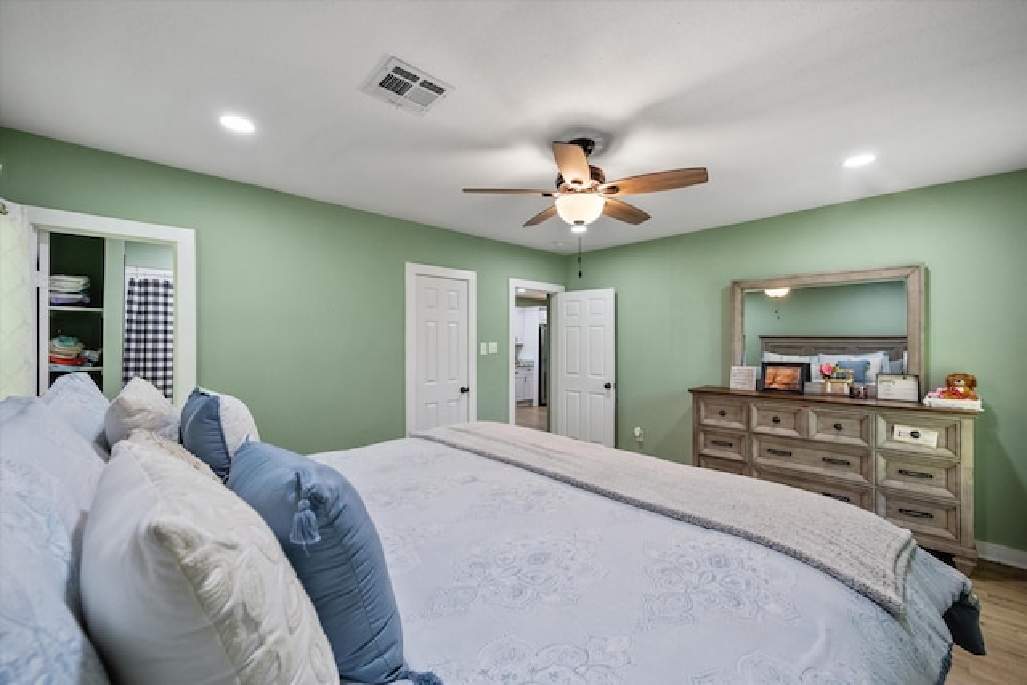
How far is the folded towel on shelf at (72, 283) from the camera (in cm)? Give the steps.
Edges: (49, 283), (90, 283)
Actual size ≈ 29.2 cm
Size in the image = 90 − 49 = 41 px
Focal length ≈ 430 px
Depth = focal length × actual size ÷ size in the image = 430 × 29.2 ÷ 41 = 306.2 cm
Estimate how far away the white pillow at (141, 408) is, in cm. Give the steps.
Edges: (105, 416), (179, 416)
Actual size ≈ 24.9 cm
Size in the image = 179 − 105 = 74 px
Depth = focal length × actual size ÷ size in the image = 430 × 24.9 ÷ 74 = 144.7 cm
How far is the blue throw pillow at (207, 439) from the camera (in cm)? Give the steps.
Edges: (199, 387), (215, 474)
Actual size ≈ 29.3 cm
Size in the image = √((215 − 199)² + (474 − 387)²) = 88 px
Depth = focal length × actual size ÷ size in the image = 430 × 29.3 ÷ 88 = 143.2 cm
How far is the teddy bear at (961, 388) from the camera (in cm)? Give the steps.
Edges: (944, 385), (977, 385)
Actual size ≈ 20.8 cm
Size in the image = 977 − 944 = 33 px
Depth = focal length × actual size ÷ size in the image = 430 × 20.8 ÷ 33 = 271.0 cm
